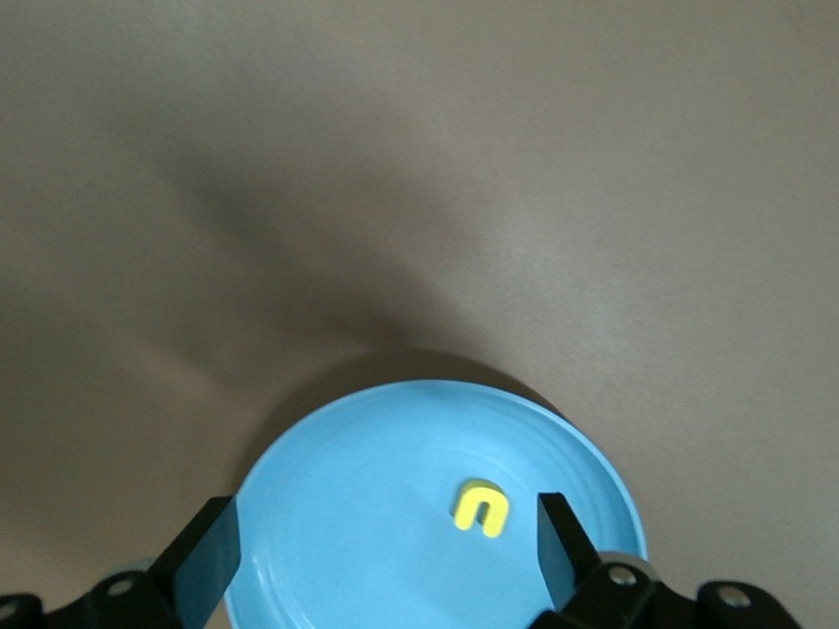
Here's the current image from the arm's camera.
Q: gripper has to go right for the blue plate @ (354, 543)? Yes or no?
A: No
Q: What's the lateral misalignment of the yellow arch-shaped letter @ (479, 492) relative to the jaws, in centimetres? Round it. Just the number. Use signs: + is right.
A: 4
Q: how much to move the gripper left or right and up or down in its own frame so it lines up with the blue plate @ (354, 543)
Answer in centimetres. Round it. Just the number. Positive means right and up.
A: [-2, -6]
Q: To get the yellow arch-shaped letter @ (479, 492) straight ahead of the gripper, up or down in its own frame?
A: down
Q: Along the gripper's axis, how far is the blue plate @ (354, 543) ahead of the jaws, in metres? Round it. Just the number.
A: 0.08
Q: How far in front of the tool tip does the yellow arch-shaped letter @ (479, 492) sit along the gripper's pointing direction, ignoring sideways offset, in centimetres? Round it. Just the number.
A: 7
